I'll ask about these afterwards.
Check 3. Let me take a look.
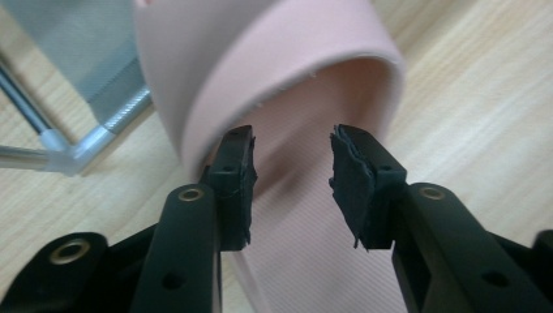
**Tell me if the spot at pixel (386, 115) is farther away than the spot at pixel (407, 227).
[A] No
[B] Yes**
B

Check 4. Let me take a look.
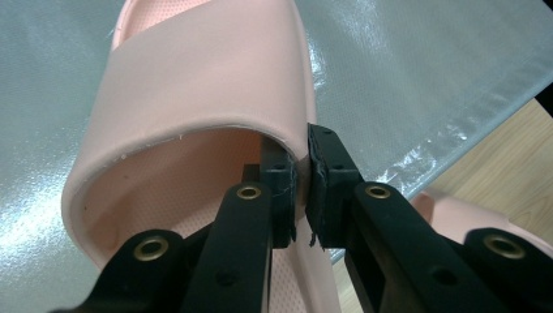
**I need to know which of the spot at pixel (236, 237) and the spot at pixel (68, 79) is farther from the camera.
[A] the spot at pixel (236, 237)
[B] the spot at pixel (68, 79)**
B

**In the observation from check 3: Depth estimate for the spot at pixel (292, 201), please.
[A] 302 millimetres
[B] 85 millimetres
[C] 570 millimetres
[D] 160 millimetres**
D

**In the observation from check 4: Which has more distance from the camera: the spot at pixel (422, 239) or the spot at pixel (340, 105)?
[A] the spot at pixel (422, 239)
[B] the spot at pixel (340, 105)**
B

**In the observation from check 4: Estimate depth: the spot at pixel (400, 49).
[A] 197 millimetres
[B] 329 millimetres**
A

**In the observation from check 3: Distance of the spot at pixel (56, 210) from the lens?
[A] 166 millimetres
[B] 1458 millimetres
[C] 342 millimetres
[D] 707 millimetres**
A

